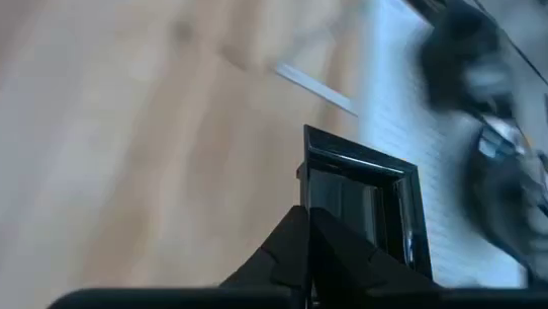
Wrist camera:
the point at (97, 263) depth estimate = 22.4cm
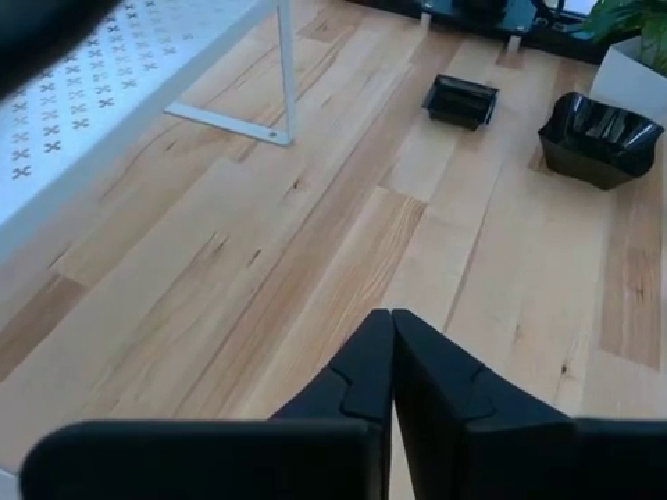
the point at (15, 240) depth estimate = 16.2cm
